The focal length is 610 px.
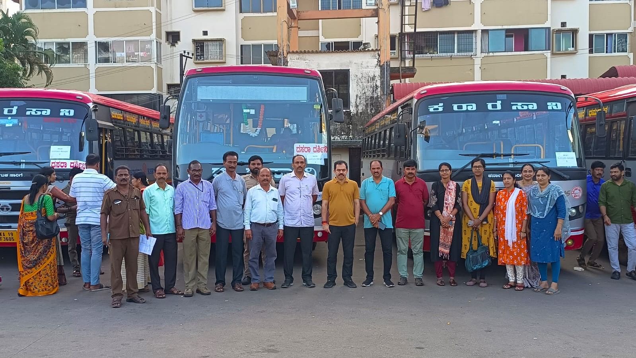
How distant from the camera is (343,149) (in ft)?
86.2

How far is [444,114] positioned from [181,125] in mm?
4010

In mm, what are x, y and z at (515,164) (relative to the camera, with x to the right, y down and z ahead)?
(2819, -210, 8719)

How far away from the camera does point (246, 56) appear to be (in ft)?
116

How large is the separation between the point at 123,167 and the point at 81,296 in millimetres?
1825

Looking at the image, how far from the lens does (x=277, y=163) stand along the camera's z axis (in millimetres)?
9297

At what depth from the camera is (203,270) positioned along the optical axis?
789cm

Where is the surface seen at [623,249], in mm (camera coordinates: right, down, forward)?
(4856, 1119, 9719)

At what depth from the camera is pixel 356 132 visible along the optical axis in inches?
1028

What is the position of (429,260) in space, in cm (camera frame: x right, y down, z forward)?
(190, 139, 1041)

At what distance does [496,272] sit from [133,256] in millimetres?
5410

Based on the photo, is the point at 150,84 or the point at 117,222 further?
the point at 150,84

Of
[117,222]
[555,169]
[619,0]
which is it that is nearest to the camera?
[117,222]

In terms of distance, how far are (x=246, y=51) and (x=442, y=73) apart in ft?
36.9

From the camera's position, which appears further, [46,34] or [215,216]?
[46,34]

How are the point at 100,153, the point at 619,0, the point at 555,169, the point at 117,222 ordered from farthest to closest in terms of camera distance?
1. the point at 619,0
2. the point at 100,153
3. the point at 555,169
4. the point at 117,222

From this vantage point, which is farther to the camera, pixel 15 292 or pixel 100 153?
pixel 100 153

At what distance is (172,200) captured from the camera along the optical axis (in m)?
7.77

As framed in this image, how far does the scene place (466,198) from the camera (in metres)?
8.26

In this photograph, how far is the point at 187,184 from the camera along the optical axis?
776cm

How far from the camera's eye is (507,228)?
8016 millimetres

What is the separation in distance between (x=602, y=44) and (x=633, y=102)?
26539 millimetres

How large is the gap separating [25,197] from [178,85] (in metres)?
29.0
